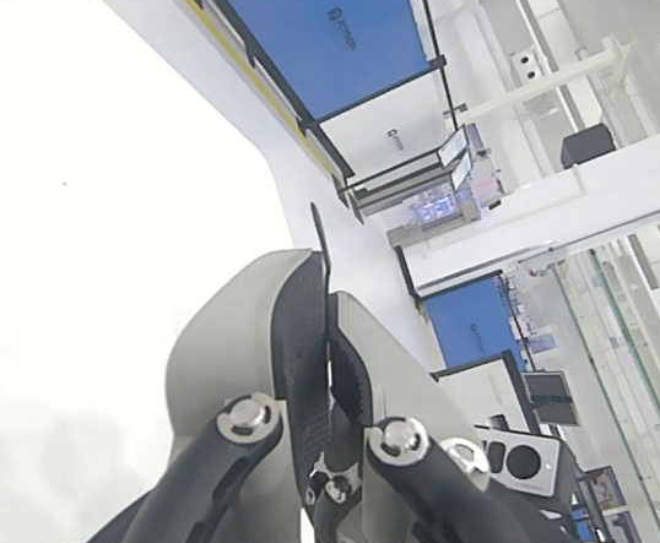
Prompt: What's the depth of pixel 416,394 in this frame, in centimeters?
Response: about 10.5 centimeters

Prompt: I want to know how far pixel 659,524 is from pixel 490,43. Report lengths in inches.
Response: about 166.9 inches

